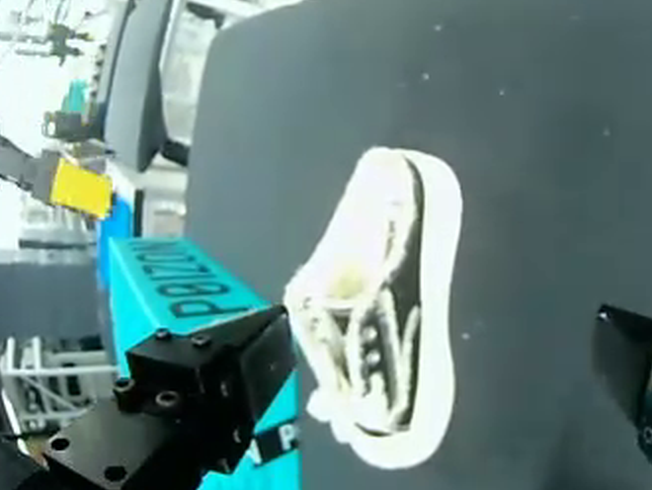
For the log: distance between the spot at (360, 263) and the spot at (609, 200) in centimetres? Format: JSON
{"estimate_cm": 18.3}
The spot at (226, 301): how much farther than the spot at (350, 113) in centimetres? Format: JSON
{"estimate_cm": 12.2}
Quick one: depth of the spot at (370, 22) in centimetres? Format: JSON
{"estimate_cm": 36.3}
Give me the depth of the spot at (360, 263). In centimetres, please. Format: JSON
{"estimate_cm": 31.6}
